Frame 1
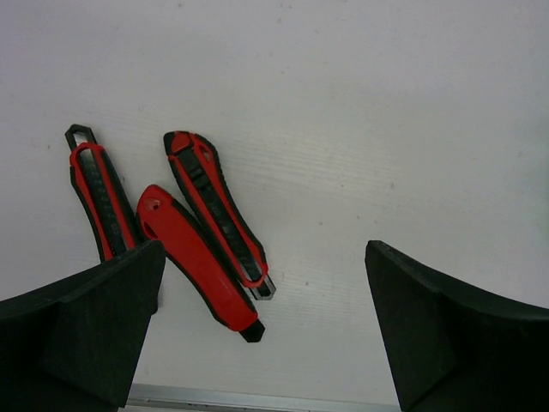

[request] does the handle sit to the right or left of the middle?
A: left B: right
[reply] A
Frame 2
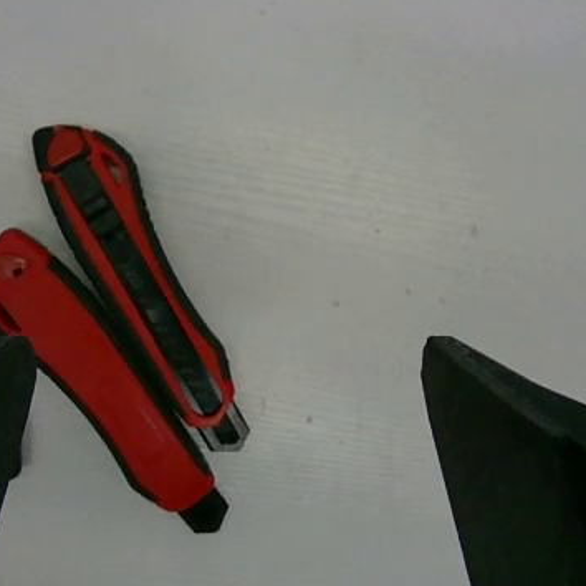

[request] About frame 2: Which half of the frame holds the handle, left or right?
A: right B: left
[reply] B
